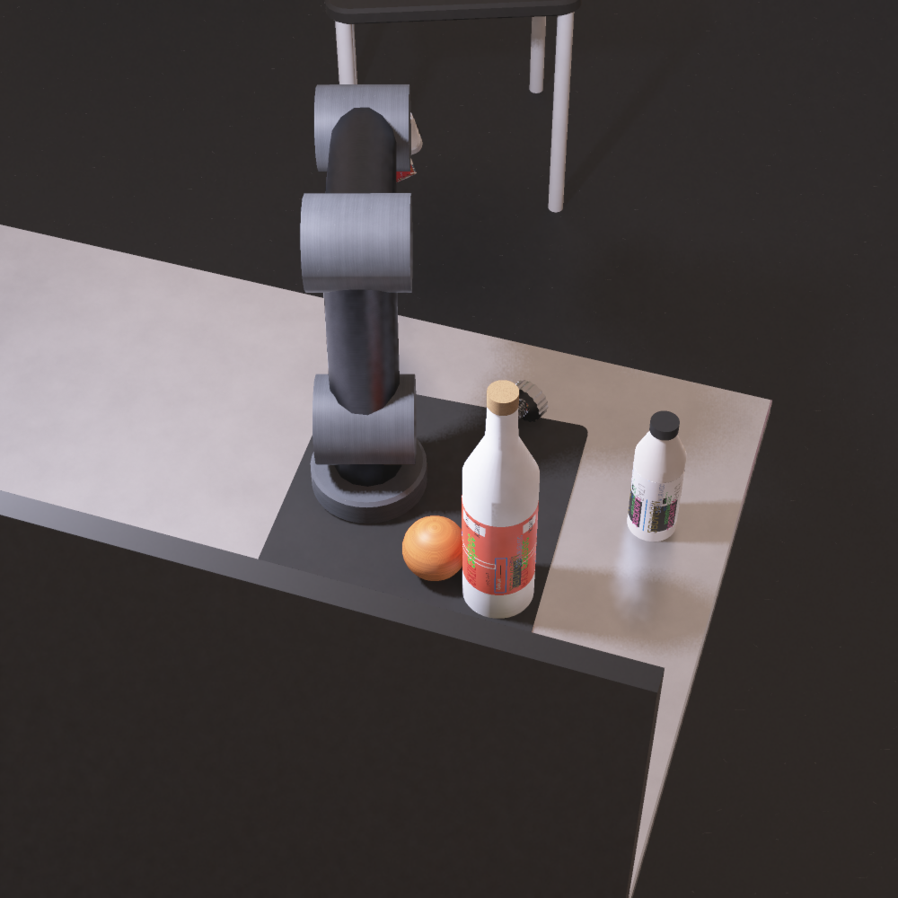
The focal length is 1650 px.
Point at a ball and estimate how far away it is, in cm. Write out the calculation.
Position in the image: (434, 548)
Endpoints: (432, 515), (432, 580)
Size in the image = 580 - 515 = 65 px
Actual size ≈ 6.7 cm
Depth = focal length × actual size / size in the image = 1650 × 6.7 / 65 = 170.1 cm
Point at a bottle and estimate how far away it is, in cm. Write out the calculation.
Position in the image: (657, 479)
Endpoints: (633, 472), (682, 479)
Size in the image = √((682 - 633)² + (479 - 472)²) = 49 px
Actual size ≈ 5.2 cm
Depth = focal length × actual size / size in the image = 1650 × 5.2 / 49 = 175.1 cm
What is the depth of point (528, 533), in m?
1.640
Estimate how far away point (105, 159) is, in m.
3.243
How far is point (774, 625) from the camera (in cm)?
247.4
